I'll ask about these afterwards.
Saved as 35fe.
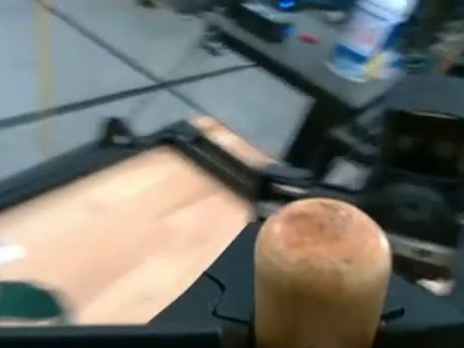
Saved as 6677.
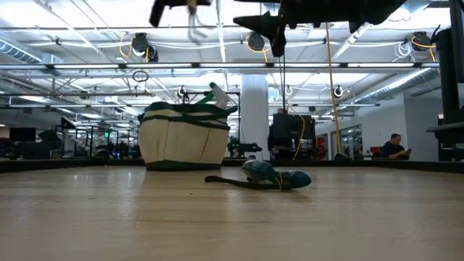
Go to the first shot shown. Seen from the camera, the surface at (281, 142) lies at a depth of 116 inches.
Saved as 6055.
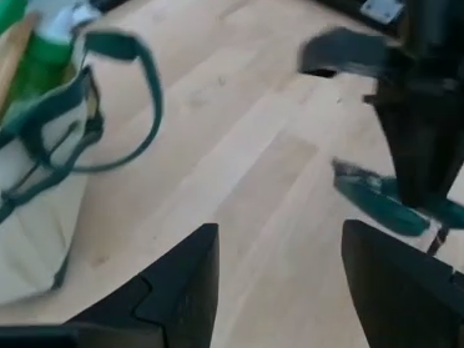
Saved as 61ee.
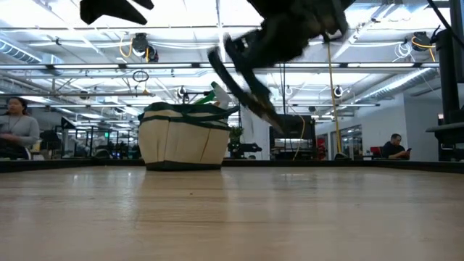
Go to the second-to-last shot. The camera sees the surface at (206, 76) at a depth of 20 inches.
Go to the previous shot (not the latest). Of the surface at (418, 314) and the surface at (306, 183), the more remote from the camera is the surface at (306, 183).
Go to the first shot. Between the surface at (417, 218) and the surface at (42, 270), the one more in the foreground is the surface at (417, 218).
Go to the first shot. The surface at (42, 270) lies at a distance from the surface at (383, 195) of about 15 inches.
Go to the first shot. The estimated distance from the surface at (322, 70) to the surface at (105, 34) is 108 inches.
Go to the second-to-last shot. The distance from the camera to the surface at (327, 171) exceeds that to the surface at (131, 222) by 3 inches.
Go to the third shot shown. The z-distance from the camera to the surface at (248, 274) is 14 inches.
